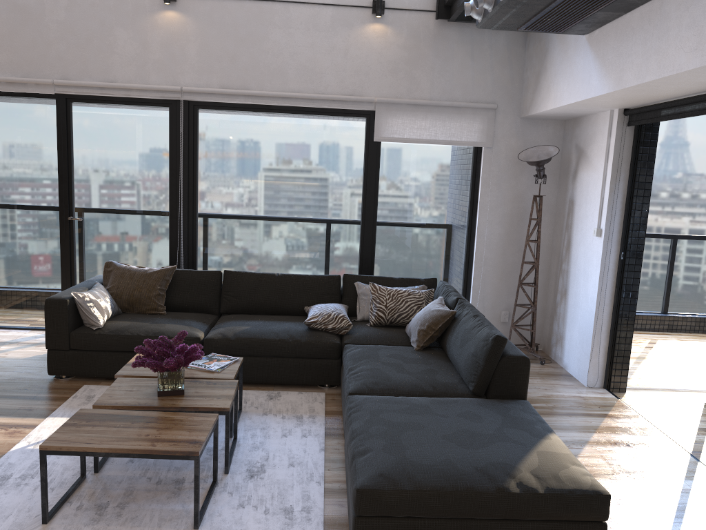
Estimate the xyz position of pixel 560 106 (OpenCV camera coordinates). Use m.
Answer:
(1.48, -1.19, 4.35)

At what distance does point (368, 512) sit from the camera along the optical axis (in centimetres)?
231

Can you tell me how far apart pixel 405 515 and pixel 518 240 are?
3.56 m

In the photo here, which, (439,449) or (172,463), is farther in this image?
(172,463)

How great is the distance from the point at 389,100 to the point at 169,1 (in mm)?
1927

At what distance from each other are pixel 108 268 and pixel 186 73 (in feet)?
5.70

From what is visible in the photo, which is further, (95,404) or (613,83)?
(613,83)

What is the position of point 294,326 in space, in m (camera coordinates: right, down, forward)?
(-0.43, 0.38, 4.51)

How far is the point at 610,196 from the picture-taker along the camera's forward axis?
440 cm

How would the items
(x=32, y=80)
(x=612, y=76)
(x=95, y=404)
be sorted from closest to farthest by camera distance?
(x=95, y=404)
(x=612, y=76)
(x=32, y=80)

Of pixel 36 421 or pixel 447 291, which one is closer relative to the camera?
pixel 36 421

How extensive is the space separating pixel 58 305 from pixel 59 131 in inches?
71.7

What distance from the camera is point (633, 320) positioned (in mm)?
4564

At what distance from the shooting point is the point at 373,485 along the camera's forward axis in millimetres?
2327

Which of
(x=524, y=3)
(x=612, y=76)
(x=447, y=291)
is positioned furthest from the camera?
(x=447, y=291)

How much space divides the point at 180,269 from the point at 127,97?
1.55 meters

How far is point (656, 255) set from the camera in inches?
262

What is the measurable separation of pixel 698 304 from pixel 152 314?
5.75 m

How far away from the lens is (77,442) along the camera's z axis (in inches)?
99.8

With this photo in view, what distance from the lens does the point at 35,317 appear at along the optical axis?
214 inches

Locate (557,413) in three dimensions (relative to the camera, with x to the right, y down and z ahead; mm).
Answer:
(1362, 927, 4074)

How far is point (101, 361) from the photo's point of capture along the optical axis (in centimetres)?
421

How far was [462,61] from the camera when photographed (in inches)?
203
